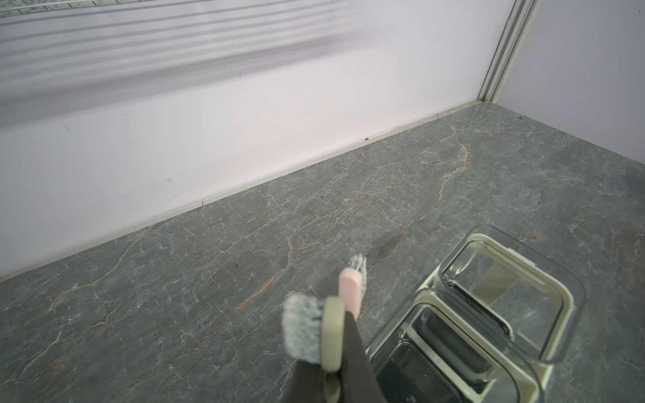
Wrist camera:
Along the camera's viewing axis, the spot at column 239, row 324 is 25.4 cm out.
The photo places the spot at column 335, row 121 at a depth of 45.8 cm.
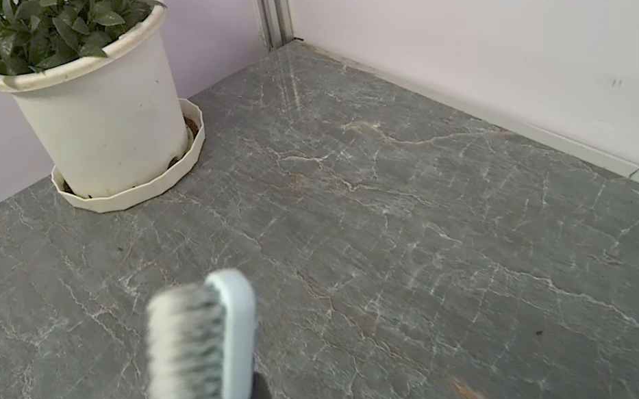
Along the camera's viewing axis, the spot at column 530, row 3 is 37.0 cm out.
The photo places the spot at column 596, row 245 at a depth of 33.0 cm.
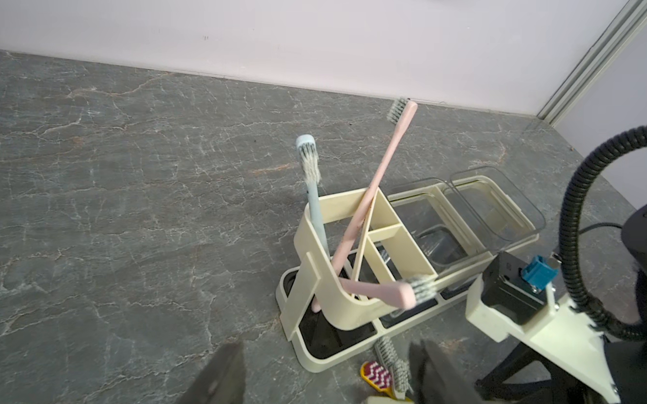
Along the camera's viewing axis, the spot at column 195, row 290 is 29.1 cm out.
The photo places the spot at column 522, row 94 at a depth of 73.6 cm.
